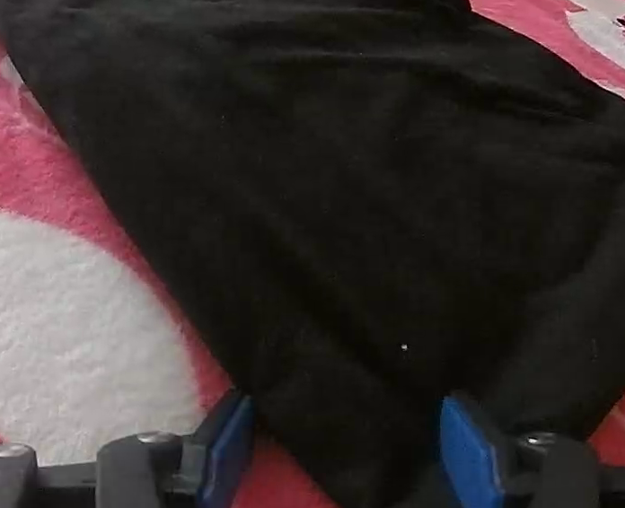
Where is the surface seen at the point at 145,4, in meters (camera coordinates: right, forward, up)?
(-0.064, 0.239, 0.095)

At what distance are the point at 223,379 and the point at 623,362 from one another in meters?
0.115

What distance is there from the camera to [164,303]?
0.177m

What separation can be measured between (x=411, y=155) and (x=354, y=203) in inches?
1.33

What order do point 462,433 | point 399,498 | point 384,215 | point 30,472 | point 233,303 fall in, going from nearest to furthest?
point 30,472 → point 462,433 → point 399,498 → point 233,303 → point 384,215

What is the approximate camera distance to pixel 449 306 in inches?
7.32

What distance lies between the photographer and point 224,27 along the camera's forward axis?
227 mm

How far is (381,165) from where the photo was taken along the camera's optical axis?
21.1 centimetres

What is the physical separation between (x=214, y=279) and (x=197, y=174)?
0.033 m

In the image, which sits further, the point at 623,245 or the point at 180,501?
the point at 623,245

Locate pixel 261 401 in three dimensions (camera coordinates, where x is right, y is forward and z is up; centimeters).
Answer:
(-1.2, 15.9, -3.5)

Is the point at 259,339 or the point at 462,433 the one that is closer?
the point at 462,433

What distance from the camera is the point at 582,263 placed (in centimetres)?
20.9

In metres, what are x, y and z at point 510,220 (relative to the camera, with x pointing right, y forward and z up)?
(0.065, 0.213, 0.011)

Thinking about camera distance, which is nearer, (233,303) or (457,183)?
(233,303)

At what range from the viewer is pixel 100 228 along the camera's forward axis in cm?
18.9

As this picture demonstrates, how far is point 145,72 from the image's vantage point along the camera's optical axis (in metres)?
0.204

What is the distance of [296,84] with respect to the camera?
0.222 m

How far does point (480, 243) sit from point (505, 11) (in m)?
0.259

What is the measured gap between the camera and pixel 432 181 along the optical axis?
215mm

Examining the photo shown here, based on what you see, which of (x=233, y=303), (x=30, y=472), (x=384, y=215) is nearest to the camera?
(x=30, y=472)

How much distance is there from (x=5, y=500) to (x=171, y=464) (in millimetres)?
28

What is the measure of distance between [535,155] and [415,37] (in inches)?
3.03
